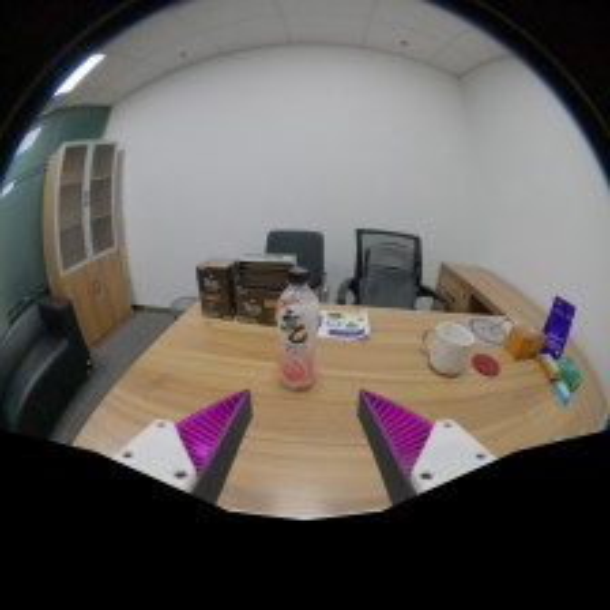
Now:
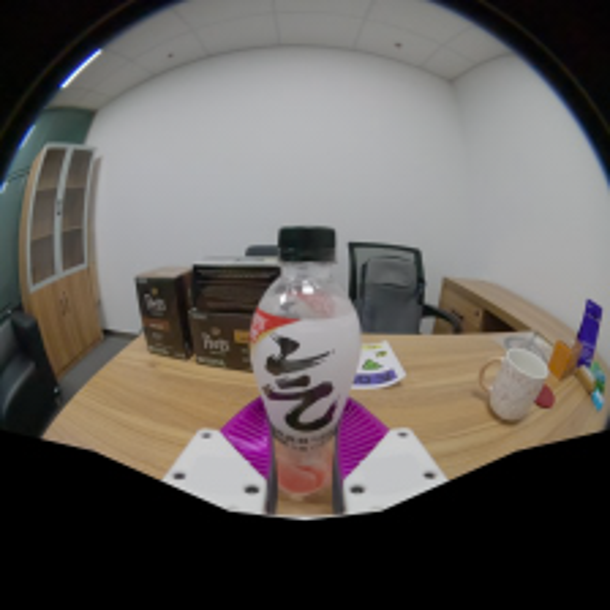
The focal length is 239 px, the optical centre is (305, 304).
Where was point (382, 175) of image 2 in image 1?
[390, 167]
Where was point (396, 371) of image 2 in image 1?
[365, 330]
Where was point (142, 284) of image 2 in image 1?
[202, 271]
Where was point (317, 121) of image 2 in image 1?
[330, 117]
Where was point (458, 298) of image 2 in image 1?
[452, 282]
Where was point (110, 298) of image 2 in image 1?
[139, 276]
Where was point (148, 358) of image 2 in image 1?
[203, 320]
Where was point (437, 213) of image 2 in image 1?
[441, 203]
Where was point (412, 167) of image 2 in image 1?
[418, 160]
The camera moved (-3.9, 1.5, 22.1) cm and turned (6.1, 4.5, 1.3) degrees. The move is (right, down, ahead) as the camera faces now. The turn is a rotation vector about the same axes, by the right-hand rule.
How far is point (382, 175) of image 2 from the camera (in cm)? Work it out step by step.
Match in image 1: (390, 167)
Lens distortion: too large to triangulate
Estimated depth ≈ 137.1 cm
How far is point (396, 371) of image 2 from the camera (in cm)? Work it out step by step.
Match in image 1: (365, 330)
Lens distortion: too large to triangulate
Estimated depth ≈ 34.8 cm
